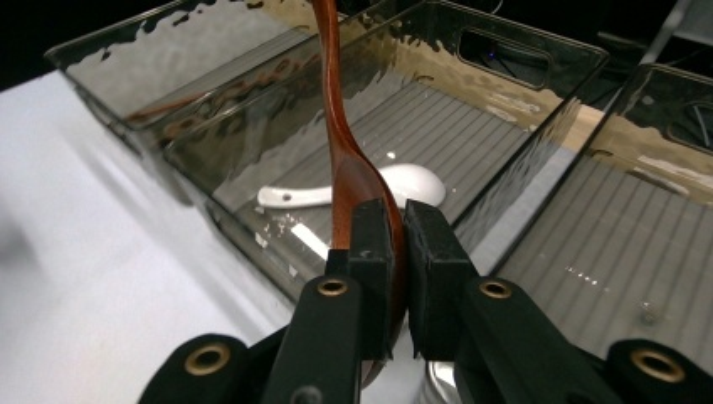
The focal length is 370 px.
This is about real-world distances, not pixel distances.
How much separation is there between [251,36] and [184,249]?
0.888 ft

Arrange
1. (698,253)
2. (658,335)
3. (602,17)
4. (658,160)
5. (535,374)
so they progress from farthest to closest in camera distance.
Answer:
(602,17)
(658,160)
(698,253)
(658,335)
(535,374)

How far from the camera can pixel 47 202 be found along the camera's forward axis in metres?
0.288

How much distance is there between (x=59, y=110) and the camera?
366 millimetres

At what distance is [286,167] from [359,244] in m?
0.229

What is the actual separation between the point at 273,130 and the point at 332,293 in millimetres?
244

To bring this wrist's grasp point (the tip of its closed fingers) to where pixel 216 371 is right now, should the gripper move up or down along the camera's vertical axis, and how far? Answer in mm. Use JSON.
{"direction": "down", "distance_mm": 18}

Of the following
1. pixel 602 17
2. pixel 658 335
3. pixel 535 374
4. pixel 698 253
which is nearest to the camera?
pixel 535 374

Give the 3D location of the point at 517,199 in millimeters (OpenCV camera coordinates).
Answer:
(117, -2, 265)

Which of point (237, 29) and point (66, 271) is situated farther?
point (237, 29)

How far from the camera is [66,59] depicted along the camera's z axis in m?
0.294

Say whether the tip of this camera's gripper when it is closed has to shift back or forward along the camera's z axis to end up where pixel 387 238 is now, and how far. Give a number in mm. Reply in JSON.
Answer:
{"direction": "back", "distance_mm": 29}

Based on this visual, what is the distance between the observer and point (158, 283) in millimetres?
238

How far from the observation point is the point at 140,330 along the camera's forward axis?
0.716 feet

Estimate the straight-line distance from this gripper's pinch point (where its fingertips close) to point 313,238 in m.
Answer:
0.146

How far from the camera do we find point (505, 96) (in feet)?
1.044

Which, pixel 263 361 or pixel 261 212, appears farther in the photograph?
pixel 261 212

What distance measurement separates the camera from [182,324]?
0.721 feet

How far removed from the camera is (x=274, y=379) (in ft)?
0.161

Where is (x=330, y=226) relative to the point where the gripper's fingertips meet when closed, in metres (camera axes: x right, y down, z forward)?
(-0.027, 0.010, 0.145)

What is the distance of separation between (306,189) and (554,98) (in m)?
0.210

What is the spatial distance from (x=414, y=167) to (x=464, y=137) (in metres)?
0.072

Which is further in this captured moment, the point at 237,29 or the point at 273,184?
the point at 237,29

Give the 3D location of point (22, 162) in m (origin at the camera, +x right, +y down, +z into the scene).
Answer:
(-0.294, -0.035, 0.320)

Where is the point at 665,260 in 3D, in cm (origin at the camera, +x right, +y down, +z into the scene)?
(19.5, 3.7, 23.0)

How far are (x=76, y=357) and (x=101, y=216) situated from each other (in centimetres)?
10.8

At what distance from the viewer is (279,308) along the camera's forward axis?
22.2 centimetres
